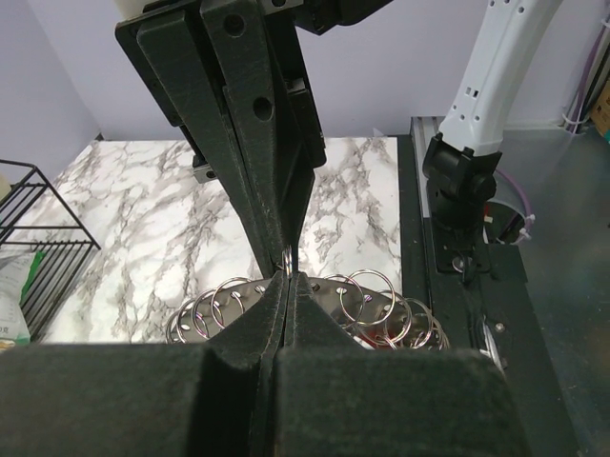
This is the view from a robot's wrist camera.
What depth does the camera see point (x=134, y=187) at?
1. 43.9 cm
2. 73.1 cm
2
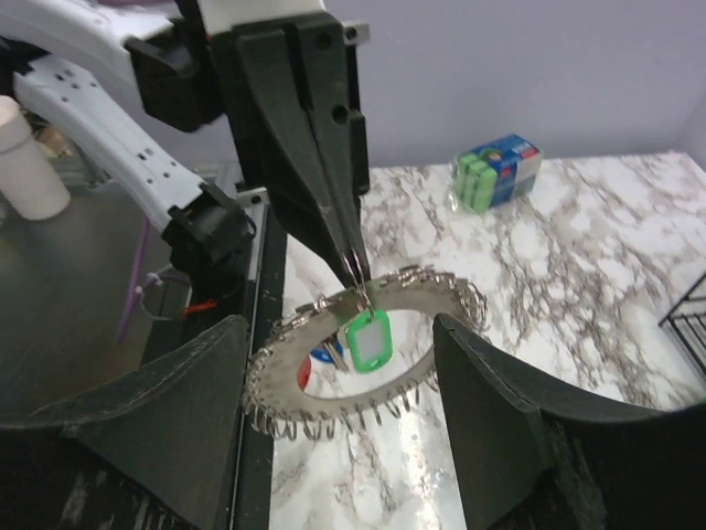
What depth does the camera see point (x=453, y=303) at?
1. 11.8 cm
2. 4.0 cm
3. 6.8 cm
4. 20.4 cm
4
